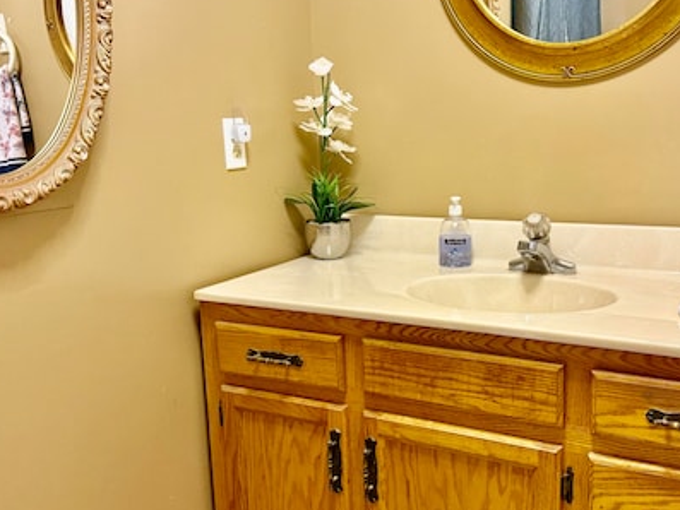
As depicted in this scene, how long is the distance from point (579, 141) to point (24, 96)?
1205 millimetres

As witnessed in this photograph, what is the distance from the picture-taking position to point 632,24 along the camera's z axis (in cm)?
167

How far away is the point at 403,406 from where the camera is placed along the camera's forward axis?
152 cm

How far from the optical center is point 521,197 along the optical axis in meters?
1.88

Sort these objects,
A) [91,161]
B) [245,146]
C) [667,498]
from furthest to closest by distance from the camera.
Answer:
[245,146] > [91,161] > [667,498]

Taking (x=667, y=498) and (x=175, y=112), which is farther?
(x=175, y=112)

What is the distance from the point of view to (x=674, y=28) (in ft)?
5.35

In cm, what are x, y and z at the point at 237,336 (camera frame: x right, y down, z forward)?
(-23, 18, 170)

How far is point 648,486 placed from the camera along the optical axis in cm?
126

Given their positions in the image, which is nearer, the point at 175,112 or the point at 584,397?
the point at 584,397

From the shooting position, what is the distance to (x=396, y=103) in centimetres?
202

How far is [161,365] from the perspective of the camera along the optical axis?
170 cm

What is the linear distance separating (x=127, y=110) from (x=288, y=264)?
612 mm

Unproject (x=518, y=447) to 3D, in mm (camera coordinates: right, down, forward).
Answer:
(332, 359, 1387)

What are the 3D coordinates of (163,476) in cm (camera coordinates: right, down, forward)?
(-40, 50, 171)

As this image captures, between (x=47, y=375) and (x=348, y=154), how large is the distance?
1.03 meters

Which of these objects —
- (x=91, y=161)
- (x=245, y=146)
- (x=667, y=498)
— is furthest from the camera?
(x=245, y=146)

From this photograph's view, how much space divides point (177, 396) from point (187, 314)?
19cm

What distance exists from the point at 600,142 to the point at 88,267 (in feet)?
3.85

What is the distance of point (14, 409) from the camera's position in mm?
1382

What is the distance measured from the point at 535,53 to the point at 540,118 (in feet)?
0.50

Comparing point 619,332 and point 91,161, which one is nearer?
point 619,332

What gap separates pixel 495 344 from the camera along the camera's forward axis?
138 centimetres
